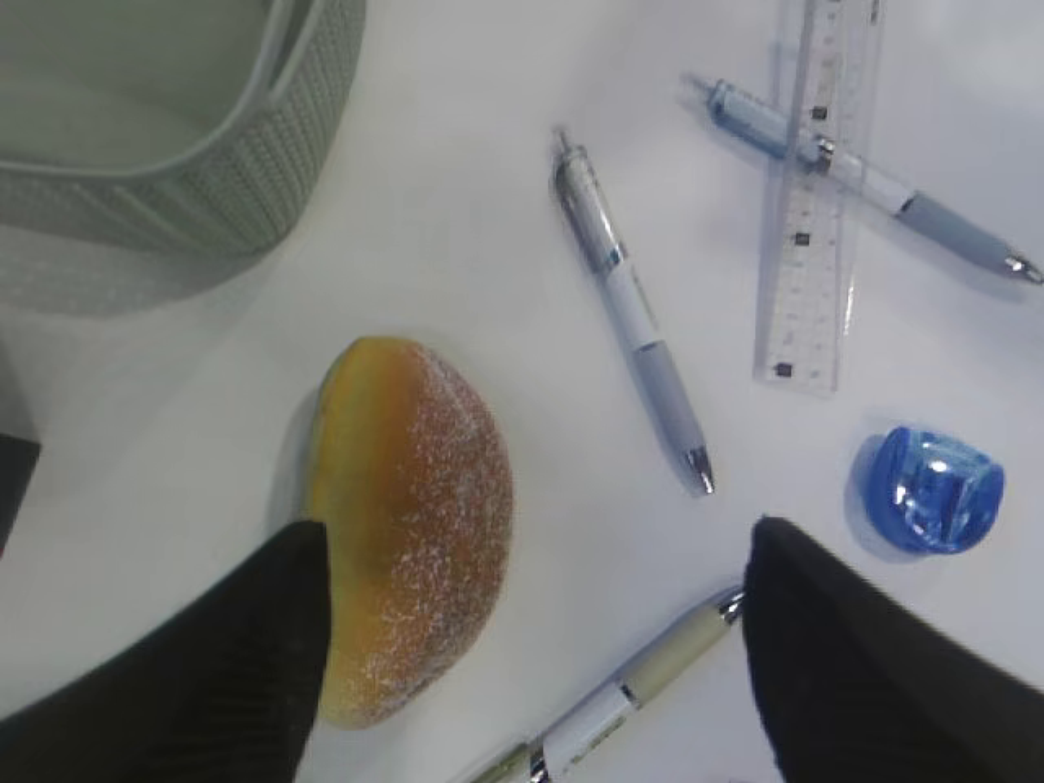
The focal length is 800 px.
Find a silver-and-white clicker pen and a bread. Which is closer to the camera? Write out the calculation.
Silver-and-white clicker pen: pixel (578, 188), depth ≈ 30.1 cm
Bread: pixel (408, 488), depth ≈ 22.1 cm
Comparison: 22.1 < 30.1
Answer: bread
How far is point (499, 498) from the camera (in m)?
0.24
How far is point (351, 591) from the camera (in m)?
0.22
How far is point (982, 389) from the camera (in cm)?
28.8
